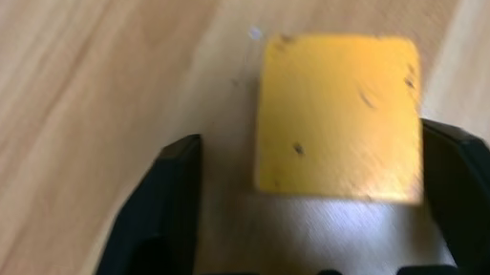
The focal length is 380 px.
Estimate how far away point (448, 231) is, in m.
0.098
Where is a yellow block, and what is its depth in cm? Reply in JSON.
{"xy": [339, 135], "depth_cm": 10.0}
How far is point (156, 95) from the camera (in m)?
0.151
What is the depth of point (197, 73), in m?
0.153
